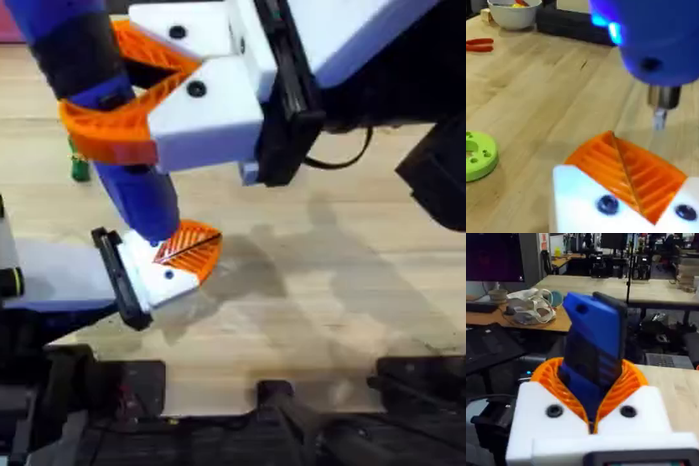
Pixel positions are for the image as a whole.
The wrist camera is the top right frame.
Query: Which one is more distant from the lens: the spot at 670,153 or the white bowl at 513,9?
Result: the white bowl at 513,9
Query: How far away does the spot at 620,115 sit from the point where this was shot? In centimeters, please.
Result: about 54 cm
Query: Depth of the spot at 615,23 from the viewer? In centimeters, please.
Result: about 9 cm
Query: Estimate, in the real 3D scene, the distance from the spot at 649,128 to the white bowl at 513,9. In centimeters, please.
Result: about 50 cm
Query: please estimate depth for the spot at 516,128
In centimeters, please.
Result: about 48 cm
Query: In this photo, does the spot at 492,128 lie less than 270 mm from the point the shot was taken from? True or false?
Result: false
